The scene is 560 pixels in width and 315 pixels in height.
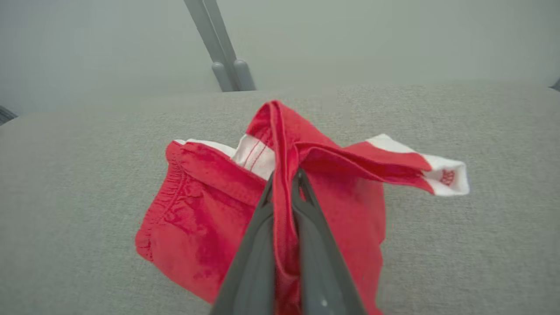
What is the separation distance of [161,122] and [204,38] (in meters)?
0.376

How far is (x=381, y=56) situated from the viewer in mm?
566

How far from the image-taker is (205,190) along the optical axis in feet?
0.577

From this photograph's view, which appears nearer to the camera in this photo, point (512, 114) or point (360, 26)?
point (512, 114)

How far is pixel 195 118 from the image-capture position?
305mm

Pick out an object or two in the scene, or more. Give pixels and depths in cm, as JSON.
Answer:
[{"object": "garment", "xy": [192, 223], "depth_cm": 16.5}]

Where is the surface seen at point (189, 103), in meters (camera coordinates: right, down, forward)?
(-0.139, -0.083, 0.335)

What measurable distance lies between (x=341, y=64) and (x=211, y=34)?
35.7cm

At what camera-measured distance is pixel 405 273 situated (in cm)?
16.6

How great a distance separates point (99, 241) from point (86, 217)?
0.040 m

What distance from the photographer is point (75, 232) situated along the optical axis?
0.734 feet

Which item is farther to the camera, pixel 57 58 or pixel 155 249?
pixel 57 58

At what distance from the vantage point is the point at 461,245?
0.172 meters

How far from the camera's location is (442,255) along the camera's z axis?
17.0cm

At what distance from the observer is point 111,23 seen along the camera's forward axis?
1.824 feet

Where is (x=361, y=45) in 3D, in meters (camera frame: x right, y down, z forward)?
(0.210, -0.286, 0.548)

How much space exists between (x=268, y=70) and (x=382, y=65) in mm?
316

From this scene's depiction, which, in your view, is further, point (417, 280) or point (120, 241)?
point (120, 241)
